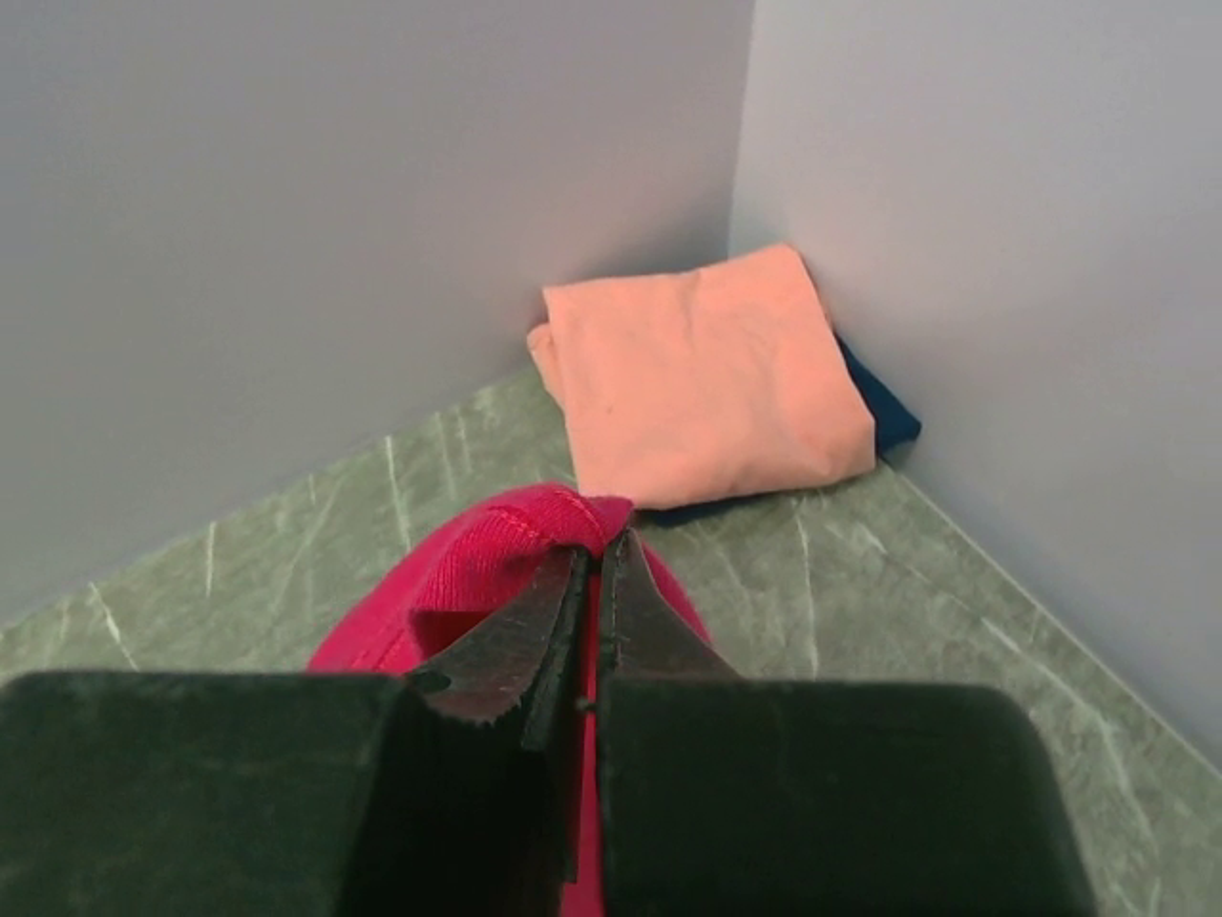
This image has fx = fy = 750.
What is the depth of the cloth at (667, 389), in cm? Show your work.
Real size ≈ 21.9 cm
Edge pixels: (564, 408), (842, 357)
Apparent size = sqrt((842 - 564)^2 + (408 - 357)^2) = 283 px
Depth = focal length * real size / apparent size = 750 * 21.9 / 283 = 58.0 cm
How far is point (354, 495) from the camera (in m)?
0.60
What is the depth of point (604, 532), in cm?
13.7
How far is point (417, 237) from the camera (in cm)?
52.4
